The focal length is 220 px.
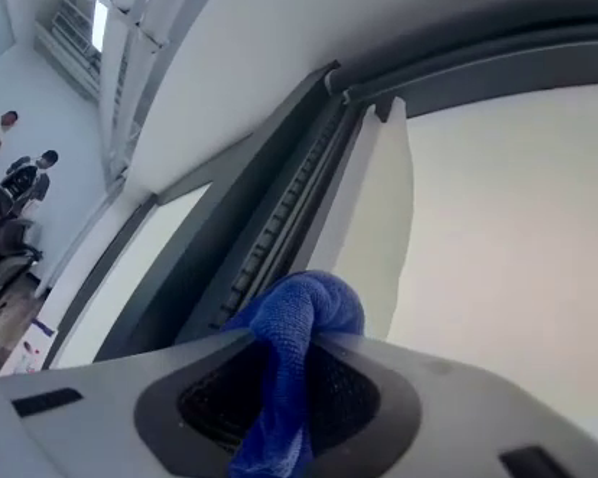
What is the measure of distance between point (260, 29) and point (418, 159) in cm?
38.1

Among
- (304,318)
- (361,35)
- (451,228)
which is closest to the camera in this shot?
(304,318)

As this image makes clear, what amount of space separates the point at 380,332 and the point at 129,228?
184.5 cm

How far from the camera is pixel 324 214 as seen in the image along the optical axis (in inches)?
7.97

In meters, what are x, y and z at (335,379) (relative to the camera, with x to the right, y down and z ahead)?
(0.015, 0.056, 0.079)

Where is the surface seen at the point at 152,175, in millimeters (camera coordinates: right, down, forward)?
(-923, -396, 1167)

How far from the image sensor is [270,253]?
16.7 cm

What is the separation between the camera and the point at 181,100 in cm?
54.0

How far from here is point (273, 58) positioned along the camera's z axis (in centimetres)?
36.4

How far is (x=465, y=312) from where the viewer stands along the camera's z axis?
12.2cm

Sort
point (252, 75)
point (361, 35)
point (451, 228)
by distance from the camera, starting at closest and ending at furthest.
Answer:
point (451, 228) < point (361, 35) < point (252, 75)

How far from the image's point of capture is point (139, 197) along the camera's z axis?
5.533 feet

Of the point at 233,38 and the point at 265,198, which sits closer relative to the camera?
the point at 265,198

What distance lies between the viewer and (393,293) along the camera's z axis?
0.529ft

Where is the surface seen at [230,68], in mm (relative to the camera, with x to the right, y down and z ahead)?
(-154, -397, 408)

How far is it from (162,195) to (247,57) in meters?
1.325

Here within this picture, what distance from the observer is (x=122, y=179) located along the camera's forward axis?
171.9 centimetres

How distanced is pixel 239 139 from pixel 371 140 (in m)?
0.504

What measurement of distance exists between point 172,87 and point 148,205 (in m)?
1.306

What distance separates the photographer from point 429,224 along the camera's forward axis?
176 millimetres

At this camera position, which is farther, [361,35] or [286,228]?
[361,35]
